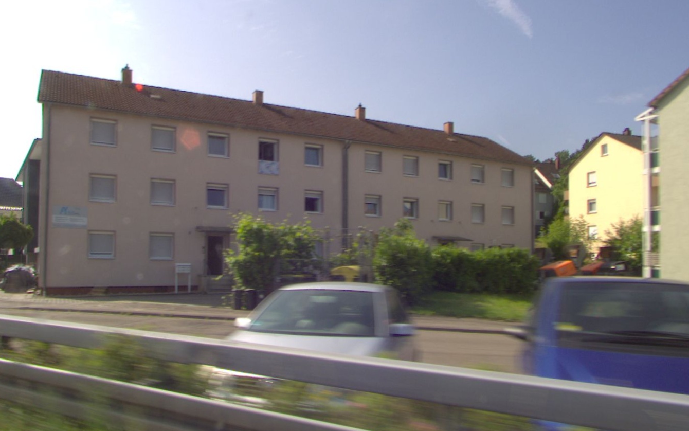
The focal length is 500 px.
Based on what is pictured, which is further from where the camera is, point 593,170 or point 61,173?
point 593,170

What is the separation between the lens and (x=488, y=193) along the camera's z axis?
119 ft

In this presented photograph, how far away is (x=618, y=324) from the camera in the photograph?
5794 mm

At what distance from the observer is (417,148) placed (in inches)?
1304

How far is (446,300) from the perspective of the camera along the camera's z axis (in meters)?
20.1

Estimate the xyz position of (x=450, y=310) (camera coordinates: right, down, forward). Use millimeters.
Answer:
(3348, 2936, 16443)

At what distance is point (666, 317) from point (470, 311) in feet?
38.2

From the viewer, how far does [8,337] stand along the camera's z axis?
3990 millimetres

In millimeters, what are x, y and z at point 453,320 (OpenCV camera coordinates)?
(3237, 3033, 15373)

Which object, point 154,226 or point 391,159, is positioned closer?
point 154,226

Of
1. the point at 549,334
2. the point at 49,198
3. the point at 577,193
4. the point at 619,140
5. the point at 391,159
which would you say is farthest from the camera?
the point at 577,193

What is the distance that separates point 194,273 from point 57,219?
22.5 feet

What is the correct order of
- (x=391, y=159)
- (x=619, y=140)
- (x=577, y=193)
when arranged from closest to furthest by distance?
(x=391, y=159)
(x=619, y=140)
(x=577, y=193)

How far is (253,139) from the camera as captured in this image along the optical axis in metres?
27.6

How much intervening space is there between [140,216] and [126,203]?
33.7 inches

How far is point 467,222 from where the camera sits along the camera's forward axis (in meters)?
35.1

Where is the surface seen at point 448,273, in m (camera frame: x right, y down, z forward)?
(4.57, 2.50, 22.94)

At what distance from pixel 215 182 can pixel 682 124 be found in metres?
21.4

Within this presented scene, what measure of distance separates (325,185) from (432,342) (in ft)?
60.8

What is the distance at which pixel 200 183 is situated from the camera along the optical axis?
25840 mm

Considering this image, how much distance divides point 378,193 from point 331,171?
3498 mm

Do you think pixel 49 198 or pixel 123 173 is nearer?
pixel 49 198

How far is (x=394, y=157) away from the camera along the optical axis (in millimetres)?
32342
